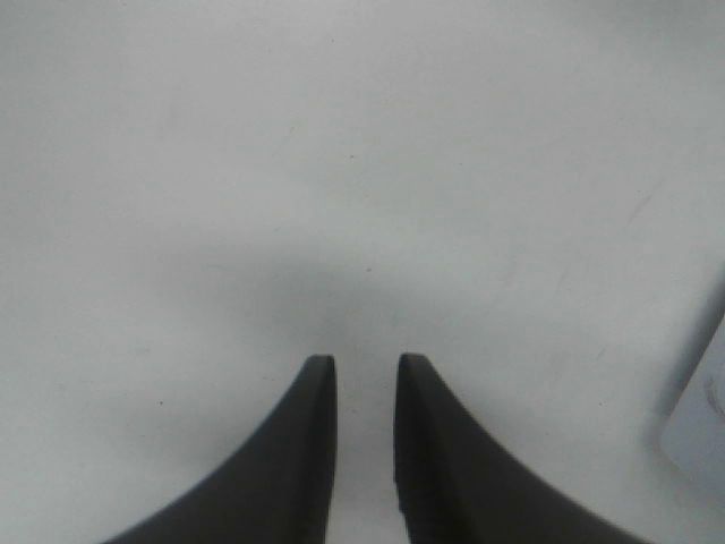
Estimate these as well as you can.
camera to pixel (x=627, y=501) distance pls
~279 millimeters

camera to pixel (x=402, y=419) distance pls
~105 millimeters

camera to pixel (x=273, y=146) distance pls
~217 millimeters

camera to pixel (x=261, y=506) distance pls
~66 millimeters

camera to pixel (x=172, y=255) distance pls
~222 millimeters

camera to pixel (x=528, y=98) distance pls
~224 millimeters

